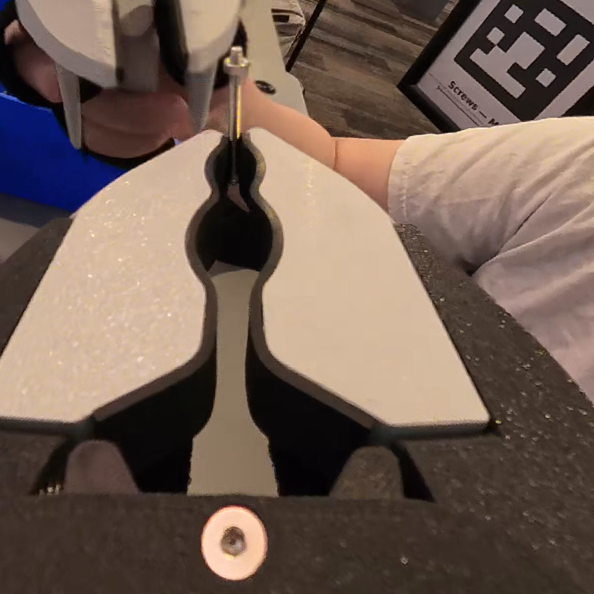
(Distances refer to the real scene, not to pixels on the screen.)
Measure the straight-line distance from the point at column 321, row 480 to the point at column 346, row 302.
roughly 0.302 metres
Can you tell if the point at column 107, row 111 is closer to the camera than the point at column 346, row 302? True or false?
false
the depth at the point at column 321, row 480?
Its depth is about 0.368 metres.
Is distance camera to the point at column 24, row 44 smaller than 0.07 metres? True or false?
false
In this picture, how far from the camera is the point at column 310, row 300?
I'd say 0.083 metres.
